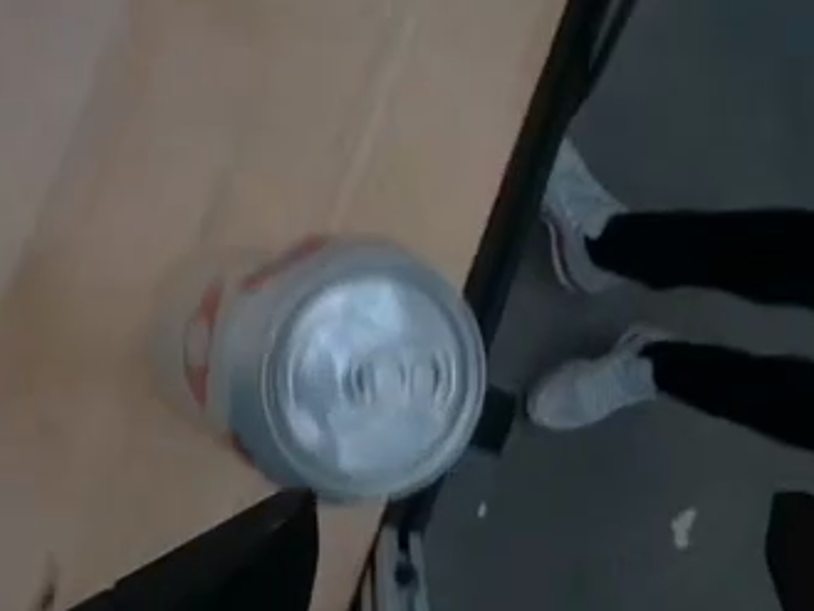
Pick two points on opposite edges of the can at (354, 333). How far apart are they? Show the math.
Real size ≈ 5.9 cm
Opposite edges: (250, 460), (414, 261)
Apparent size = √((414 − 250)² + (460 − 261)²) = 258 px
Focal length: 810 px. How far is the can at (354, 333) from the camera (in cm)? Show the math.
Depth = focal length × real size / apparent size = 810 × 5.9 / 258 = 18.5 cm
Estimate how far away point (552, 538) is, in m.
1.41
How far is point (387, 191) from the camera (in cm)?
30.7
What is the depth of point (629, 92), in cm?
138.7
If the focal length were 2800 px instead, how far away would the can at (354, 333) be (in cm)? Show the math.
Depth = focal length × real size / apparent size = 2800 × 5.9 / 258 = 64.0 cm
